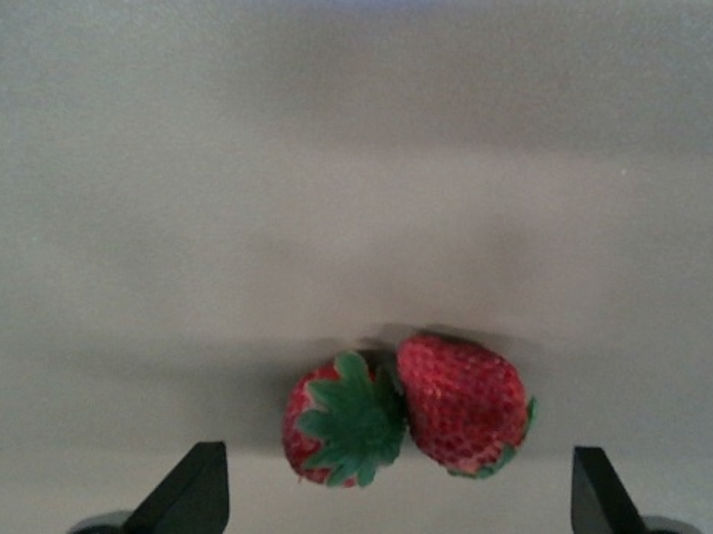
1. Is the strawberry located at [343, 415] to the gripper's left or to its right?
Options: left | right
left
